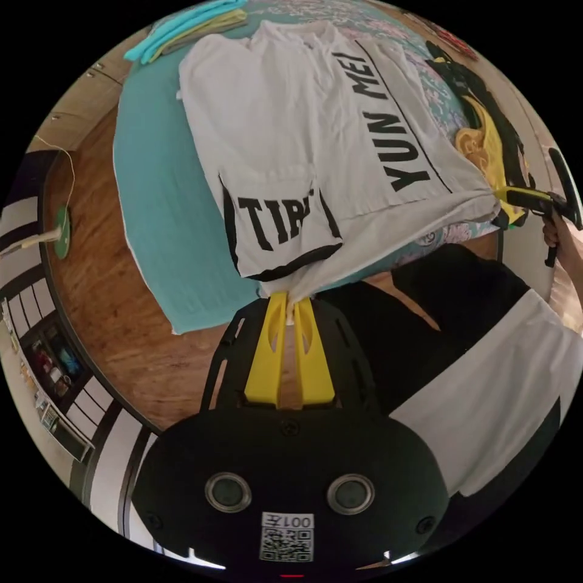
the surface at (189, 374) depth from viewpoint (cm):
139.3
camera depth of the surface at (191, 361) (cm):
134.5
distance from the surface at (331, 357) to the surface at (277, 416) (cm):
3.8
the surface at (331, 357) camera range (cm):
7.7
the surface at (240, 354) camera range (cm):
7.7
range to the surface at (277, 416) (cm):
5.0
